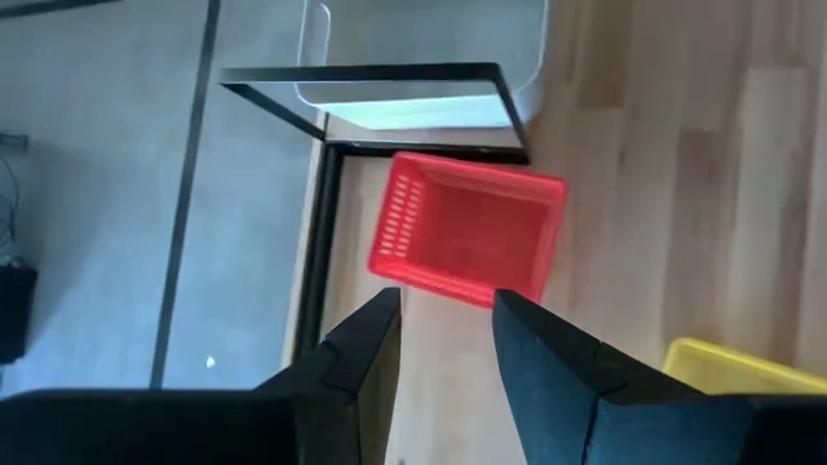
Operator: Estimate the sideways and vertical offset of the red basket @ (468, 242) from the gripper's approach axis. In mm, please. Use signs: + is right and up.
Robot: (38, -86)
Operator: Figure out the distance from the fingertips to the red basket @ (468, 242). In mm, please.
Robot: 294
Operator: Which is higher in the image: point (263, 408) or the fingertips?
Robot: the fingertips
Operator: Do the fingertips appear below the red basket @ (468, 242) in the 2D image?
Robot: yes
